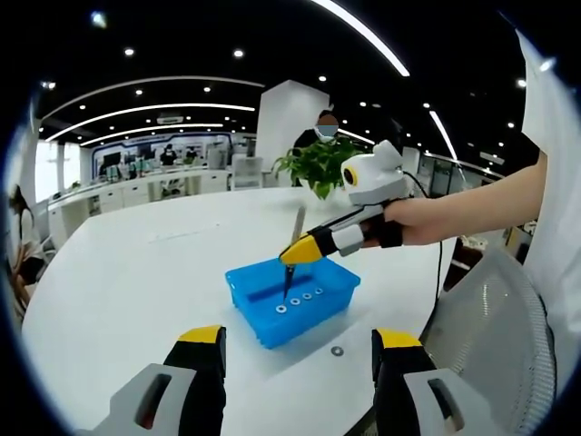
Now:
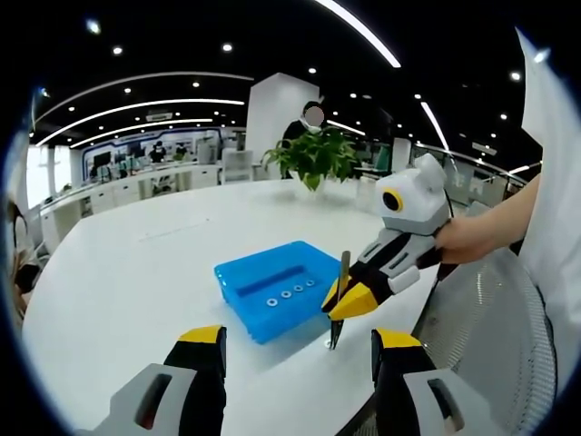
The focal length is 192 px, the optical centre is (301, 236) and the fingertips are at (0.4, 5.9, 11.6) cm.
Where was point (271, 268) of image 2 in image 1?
[281, 275]
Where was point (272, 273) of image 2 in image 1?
[282, 280]
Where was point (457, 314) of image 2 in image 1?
[461, 325]
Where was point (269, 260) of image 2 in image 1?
[279, 267]
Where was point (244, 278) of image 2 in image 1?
[254, 284]
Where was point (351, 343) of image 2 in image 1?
[357, 350]
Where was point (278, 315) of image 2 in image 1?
[286, 321]
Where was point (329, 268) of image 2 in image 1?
[338, 277]
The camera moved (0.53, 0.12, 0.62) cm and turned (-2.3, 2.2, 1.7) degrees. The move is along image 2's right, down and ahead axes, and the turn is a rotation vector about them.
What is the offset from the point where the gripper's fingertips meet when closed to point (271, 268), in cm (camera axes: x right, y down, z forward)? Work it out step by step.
In image 1: (281, 275)
Lens distortion: small
Without the rotation = (281, 275) rotated by (2.3, -2.2, -1.7) degrees = (275, 268)
Shift in x = 275 − 271 = 4 px, too small to triangulate
Estimated depth ≈ 31.5 cm
Right of the camera = (x − centre x) × depth / focal length = (271 − 301) × 31.5 / 192 = -4.9 cm
Down from the camera = (y − centre y) × depth / focal length = (268 − 236) × 31.5 / 192 = 5.2 cm
Offset = (right, down, depth) − fingertips = (-4.9, 5.2, 31.5) − (0.4, 5.9, 11.6) = (-5.3, -0.7, 19.9) cm
Would closing now pinch that exact spot? no
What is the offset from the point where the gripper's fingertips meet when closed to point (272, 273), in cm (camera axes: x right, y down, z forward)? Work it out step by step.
In image 1: (282, 280)
Lens distortion: small
Without the rotation = (282, 280) rotated by (2.3, -2.2, -1.7) degrees = (276, 273)
Shift in x = 276 − 272 = 4 px, too small to triangulate
Estimated depth ≈ 31.9 cm
Right of the camera ≈ -4.8 cm
Down from the camera ≈ 6.3 cm
Offset = (right, down, depth) − fingertips = (-4.8, 6.3, 31.9) − (0.4, 5.9, 11.6) = (-5.2, 0.4, 20.3) cm
Would closing now pinch that exact spot? no
